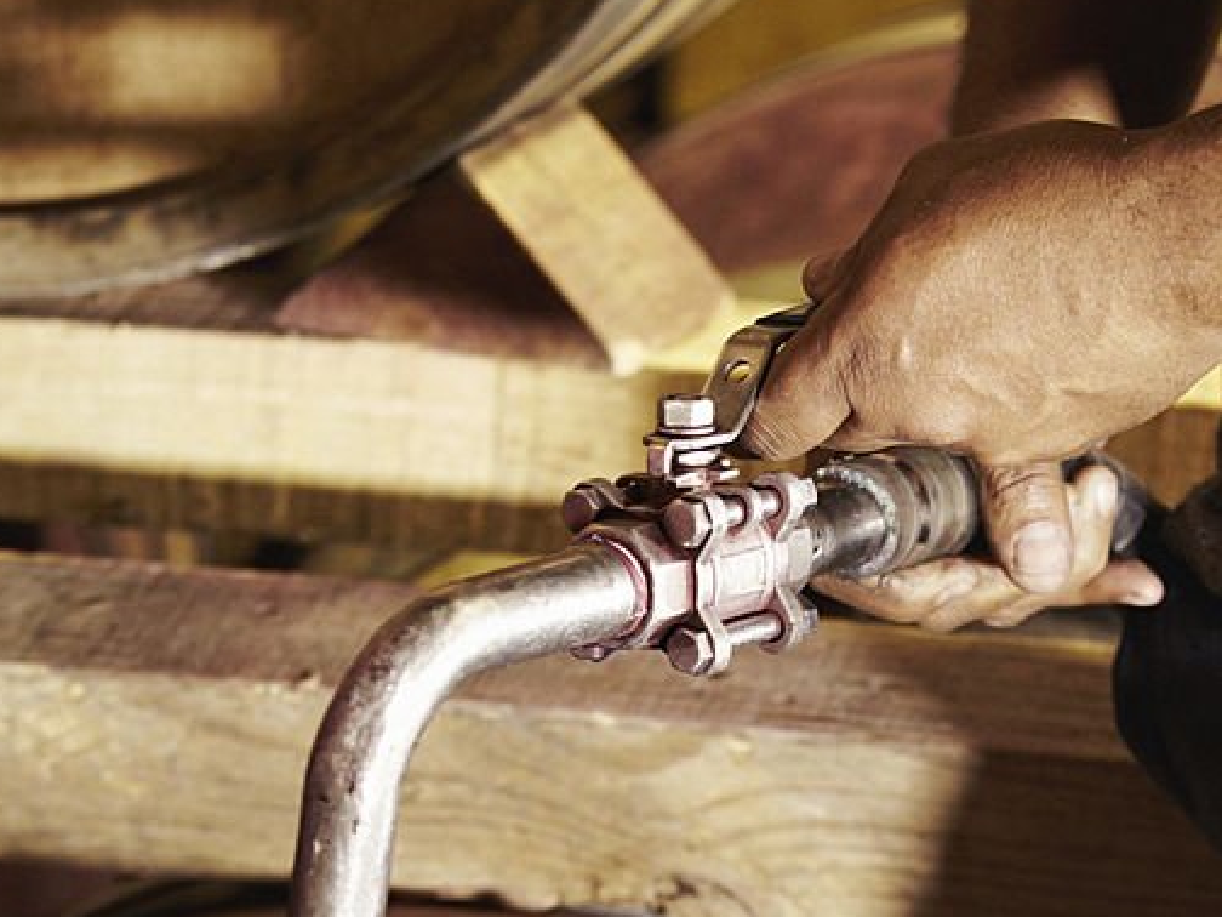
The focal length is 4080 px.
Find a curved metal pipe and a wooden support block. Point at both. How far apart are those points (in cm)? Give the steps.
Curved metal pipe: at (362, 893), depth ~ 105.9 cm
Wooden support block: at (600, 231), depth ~ 165.8 cm
Gap across the image ~ 24.4 cm
Depth gap = 165.8 - 105.9 = 59.9 cm
Straight-line distance = sqrt(gap across the image**2 + depth gap**2) = sqrt(24.4**2 + 59.9**2) = 64.7 cm
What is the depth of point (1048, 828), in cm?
138.5
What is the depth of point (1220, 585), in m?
1.305
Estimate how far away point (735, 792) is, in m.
1.376
